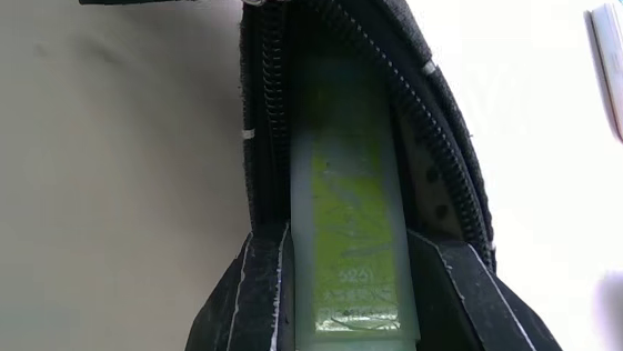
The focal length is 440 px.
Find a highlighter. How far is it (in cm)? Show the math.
Position in the image: (353, 256)
Opposite edges: (293, 220), (404, 216)
Span in the image = √((404 - 293)² + (220 - 216)²) = 111 px
True span ≈ 2.2 cm
Distance from the camera = focal length × true span / span in the image = 440 × 2.2 / 111 = 8.7 cm
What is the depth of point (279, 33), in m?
0.087
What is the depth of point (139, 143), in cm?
12.8
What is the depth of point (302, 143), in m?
0.096
